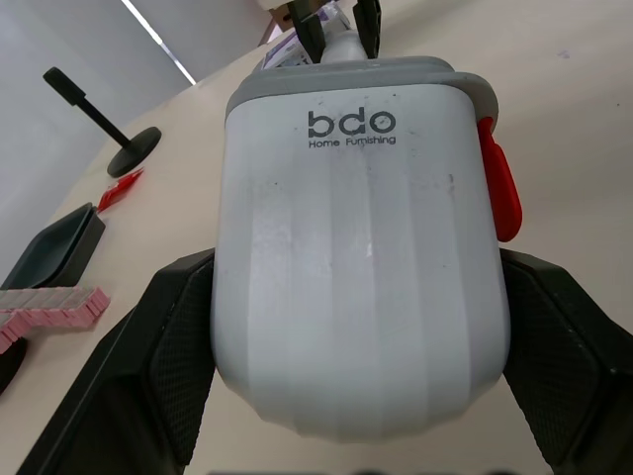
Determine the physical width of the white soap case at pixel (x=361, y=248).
The true width of the white soap case at pixel (x=361, y=248) is 5.9 cm.
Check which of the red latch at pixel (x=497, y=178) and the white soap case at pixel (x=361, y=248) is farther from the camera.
Between the white soap case at pixel (x=361, y=248) and the red latch at pixel (x=497, y=178), the one that lies farther from the camera is the red latch.
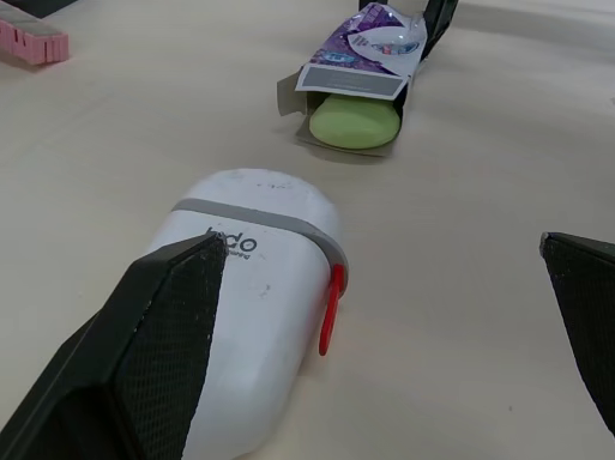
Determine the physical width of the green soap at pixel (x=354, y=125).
The true width of the green soap at pixel (x=354, y=125) is 3.0 cm.
